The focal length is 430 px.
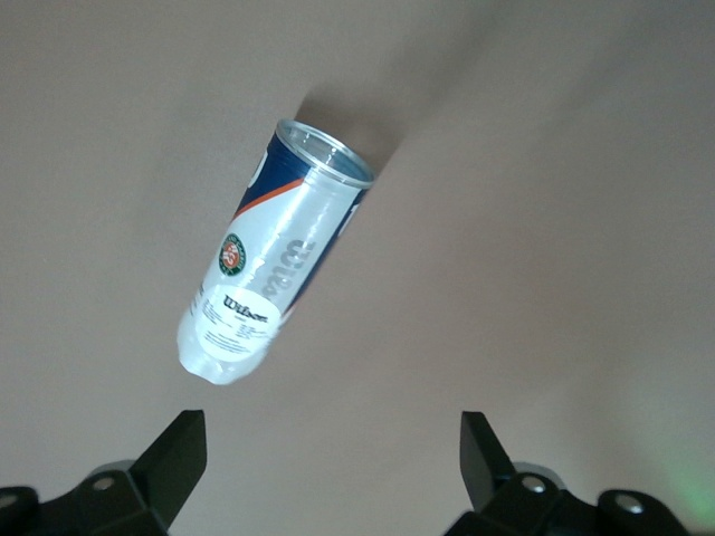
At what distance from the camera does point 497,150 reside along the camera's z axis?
321 mm

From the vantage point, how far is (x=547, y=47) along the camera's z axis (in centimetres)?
28.9

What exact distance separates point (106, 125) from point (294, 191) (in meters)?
0.172

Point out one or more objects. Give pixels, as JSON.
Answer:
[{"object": "clear tennis ball can", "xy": [277, 268]}]

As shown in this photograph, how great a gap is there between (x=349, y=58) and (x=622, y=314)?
0.314 meters

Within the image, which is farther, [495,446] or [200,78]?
[200,78]

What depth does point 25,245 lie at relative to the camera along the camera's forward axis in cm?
37.5

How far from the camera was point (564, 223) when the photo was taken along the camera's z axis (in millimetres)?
345

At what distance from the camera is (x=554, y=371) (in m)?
0.413

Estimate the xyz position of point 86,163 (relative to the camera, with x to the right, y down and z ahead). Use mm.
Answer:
(-217, -87, 340)

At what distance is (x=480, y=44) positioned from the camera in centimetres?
29.0

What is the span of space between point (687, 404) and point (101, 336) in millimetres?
579

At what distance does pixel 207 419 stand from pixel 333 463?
147 millimetres

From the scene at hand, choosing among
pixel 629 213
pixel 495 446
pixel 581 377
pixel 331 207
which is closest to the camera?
pixel 495 446

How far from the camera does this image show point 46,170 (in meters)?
0.344

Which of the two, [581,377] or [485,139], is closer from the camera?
[485,139]

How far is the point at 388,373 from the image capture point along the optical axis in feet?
1.384

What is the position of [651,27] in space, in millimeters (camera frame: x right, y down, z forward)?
(190, -161, 281)
